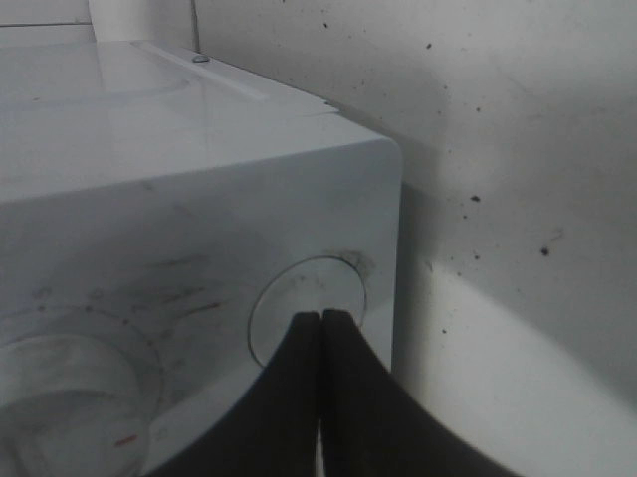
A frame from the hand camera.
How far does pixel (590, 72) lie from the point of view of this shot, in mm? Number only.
100
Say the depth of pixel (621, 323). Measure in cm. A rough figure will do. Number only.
10
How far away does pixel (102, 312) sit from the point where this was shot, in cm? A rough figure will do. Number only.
11
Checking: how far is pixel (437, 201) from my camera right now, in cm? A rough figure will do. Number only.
15
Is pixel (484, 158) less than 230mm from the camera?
yes
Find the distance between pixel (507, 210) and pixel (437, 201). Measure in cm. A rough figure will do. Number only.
3
